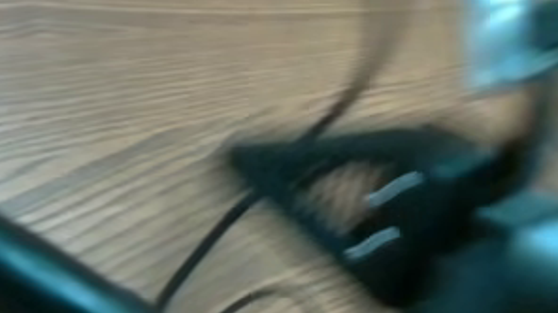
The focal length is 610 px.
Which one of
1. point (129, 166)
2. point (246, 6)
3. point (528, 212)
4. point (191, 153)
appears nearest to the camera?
point (528, 212)

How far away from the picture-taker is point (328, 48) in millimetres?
607

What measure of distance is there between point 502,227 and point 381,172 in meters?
0.045

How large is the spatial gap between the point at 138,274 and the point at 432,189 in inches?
8.87

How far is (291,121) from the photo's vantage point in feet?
1.699

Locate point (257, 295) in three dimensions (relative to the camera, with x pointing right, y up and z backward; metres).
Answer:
(-0.013, -0.092, -0.406)

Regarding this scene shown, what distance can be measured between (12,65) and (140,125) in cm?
8.0

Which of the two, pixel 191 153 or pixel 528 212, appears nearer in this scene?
pixel 528 212

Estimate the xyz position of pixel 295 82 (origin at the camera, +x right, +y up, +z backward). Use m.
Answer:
(0.016, 0.064, -0.548)

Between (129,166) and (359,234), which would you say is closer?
(359,234)

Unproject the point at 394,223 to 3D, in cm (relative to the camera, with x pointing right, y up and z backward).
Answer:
(4.0, -2.3, -20.4)

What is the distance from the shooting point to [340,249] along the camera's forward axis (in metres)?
0.212

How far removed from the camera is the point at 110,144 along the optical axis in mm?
404

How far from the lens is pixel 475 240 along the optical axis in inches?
7.36

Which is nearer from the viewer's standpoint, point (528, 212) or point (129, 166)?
point (528, 212)

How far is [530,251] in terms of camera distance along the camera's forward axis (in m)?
0.177

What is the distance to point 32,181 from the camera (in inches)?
14.23

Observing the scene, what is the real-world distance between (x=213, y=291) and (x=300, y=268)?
0.075m

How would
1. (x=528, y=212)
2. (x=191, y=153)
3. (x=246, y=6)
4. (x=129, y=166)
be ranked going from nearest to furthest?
(x=528, y=212) < (x=129, y=166) < (x=191, y=153) < (x=246, y=6)

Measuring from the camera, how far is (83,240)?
36.0cm

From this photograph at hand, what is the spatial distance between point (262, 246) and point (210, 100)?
11.9 cm

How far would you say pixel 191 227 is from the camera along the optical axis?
1.330 ft

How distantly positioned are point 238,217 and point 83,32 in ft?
0.521
